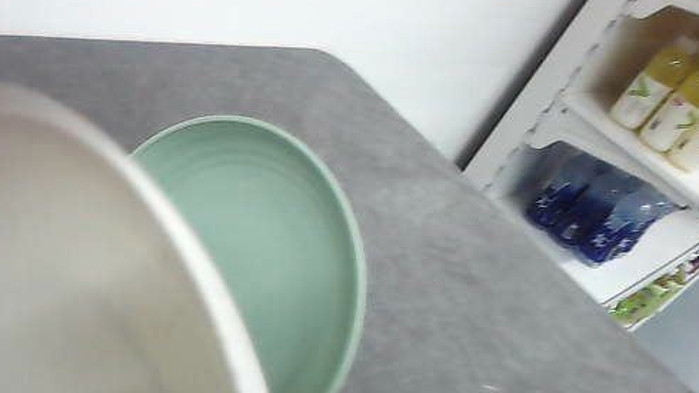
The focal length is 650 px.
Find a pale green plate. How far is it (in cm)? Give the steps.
Location: (263, 203)
Edge pixels: (209, 117), (344, 375)
Size in pixels = √((344 - 209)² + (375 - 117)²) = 291 px
Actual size ≈ 16.0 cm
Distance from the camera = focal length × actual size / size in pixels = 650 × 16.0 / 291 = 35.7 cm
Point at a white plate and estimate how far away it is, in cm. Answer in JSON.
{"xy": [30, 360], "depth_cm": 18.0}
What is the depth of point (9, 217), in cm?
18.0
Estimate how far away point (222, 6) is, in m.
0.761
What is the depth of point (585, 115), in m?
1.328
